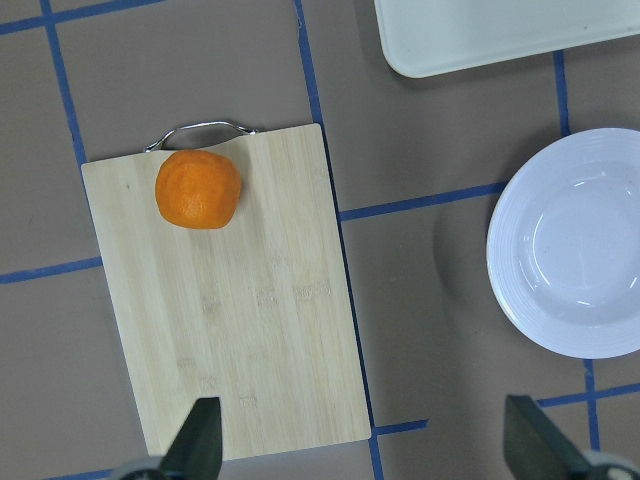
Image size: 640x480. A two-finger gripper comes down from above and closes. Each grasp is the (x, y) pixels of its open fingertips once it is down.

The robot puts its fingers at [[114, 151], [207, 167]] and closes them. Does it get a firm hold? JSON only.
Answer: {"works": false, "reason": "finger_hits_object"}

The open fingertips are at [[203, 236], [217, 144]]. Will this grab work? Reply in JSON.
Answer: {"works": true}

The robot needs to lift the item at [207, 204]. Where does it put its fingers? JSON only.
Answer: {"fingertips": [[149, 179], [247, 198]]}

